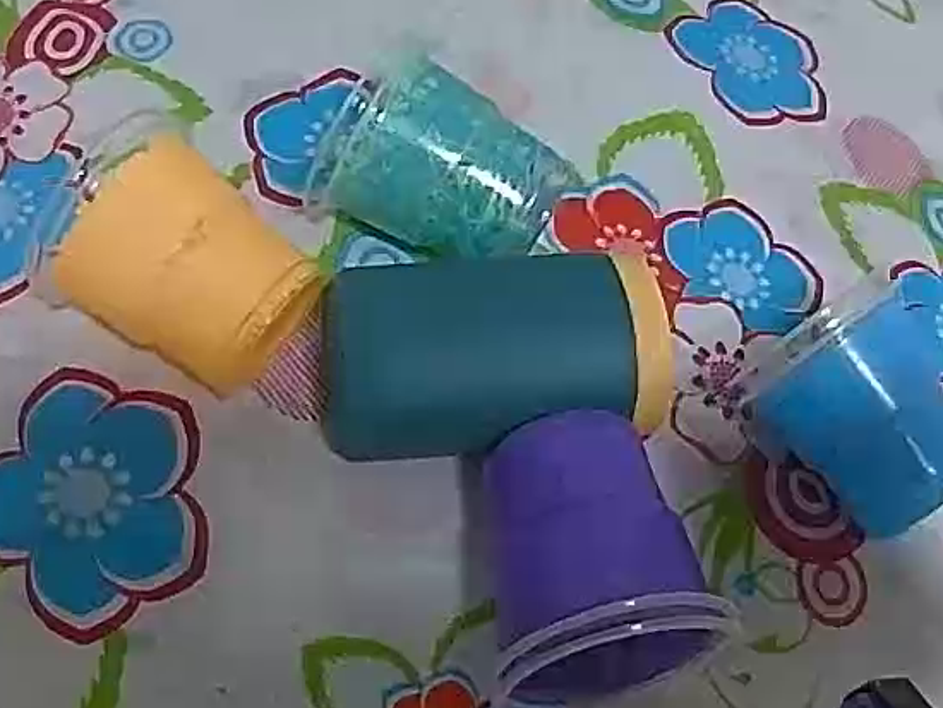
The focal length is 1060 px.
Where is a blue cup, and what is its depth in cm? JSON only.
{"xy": [864, 414], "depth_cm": 33.2}
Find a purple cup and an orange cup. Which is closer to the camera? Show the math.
Purple cup: at (588, 556), depth ≈ 28.3 cm
Orange cup: at (179, 259), depth ≈ 32.6 cm
Compare the depths: 28.3 < 32.6
Closer: purple cup
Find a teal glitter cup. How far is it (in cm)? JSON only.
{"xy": [455, 167], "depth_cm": 36.1}
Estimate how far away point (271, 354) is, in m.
0.362
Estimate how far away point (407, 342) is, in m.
0.328
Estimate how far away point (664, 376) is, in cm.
33.6
